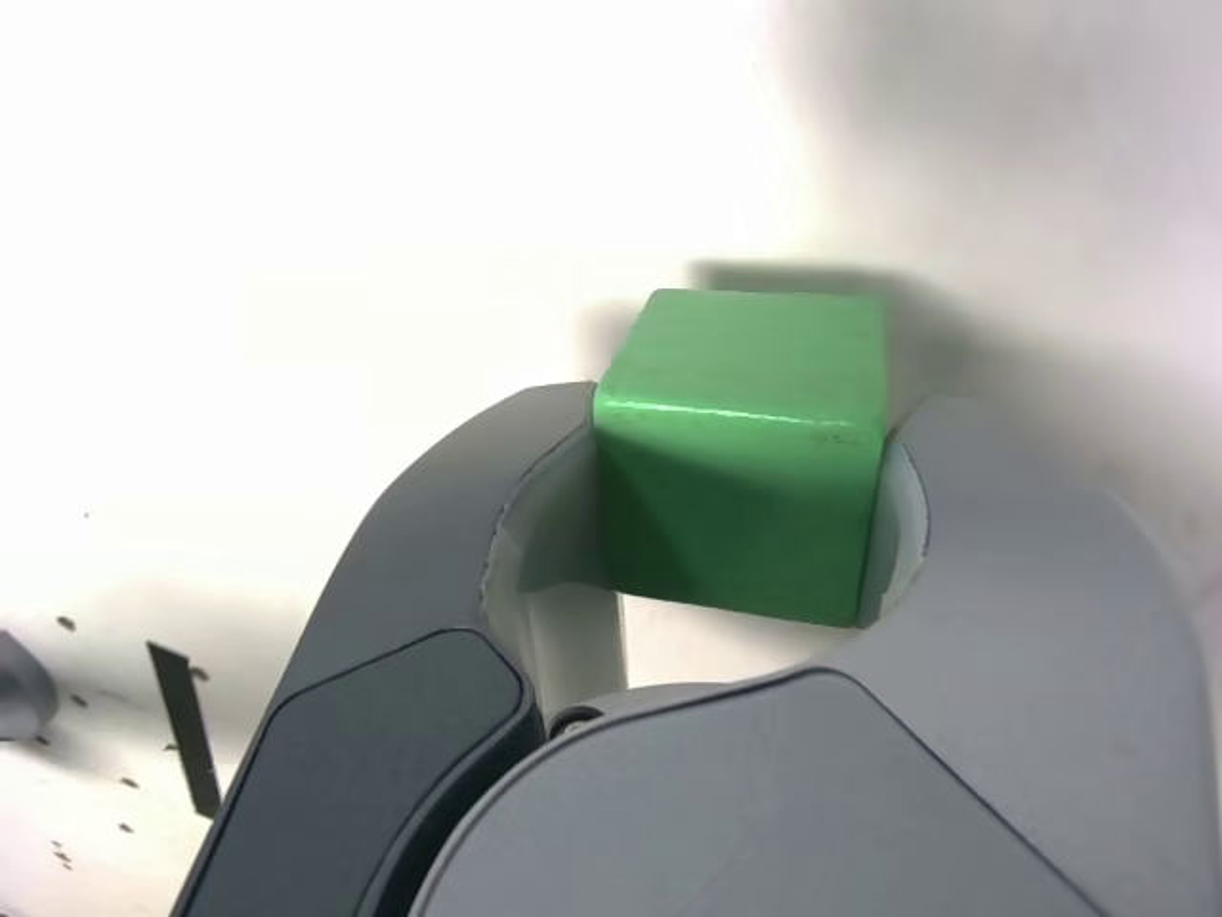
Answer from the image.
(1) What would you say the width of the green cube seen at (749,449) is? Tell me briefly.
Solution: 4 cm wide.
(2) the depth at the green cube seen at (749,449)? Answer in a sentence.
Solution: I'd estimate 10 cm.
